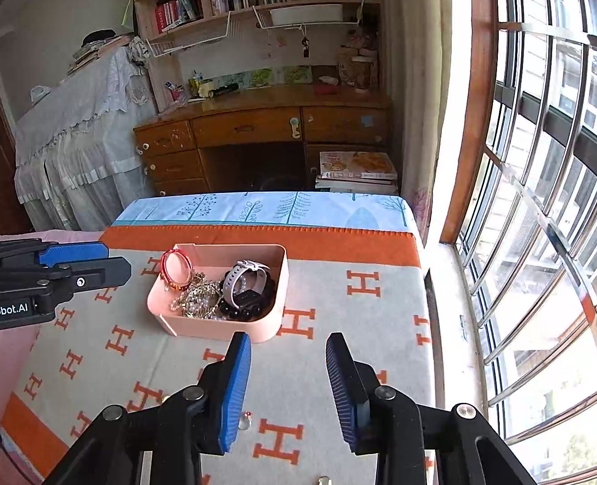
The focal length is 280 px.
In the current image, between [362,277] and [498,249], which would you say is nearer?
[362,277]

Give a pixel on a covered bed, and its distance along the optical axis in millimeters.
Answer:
[82, 137], 1110 millimeters

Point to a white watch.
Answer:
(241, 280)

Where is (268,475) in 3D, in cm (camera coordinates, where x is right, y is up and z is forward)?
(-2.7, -22.6, 19.8)

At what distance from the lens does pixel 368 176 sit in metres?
0.833

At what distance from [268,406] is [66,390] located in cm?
31.9

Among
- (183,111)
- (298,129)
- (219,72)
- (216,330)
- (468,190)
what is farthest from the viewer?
(219,72)

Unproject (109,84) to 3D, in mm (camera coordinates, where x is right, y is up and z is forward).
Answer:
(-971, 880, 1022)

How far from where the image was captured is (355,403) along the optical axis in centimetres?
7.1

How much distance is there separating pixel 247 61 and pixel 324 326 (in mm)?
1584

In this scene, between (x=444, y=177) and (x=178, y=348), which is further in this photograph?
(x=444, y=177)

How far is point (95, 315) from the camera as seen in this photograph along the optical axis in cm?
36.4

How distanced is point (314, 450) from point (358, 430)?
0.705 ft

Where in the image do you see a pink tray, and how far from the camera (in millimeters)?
(281, 281), 340 millimeters

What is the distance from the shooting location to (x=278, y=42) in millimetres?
1256

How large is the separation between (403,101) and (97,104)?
1.478 meters

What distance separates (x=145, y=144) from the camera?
117.4 cm

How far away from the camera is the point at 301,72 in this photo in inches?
53.76

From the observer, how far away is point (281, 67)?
1.358m

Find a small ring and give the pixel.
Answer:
(244, 421)

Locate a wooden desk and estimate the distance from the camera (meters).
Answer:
(257, 132), 1.098 meters

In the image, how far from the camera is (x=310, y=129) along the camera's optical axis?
1057 millimetres
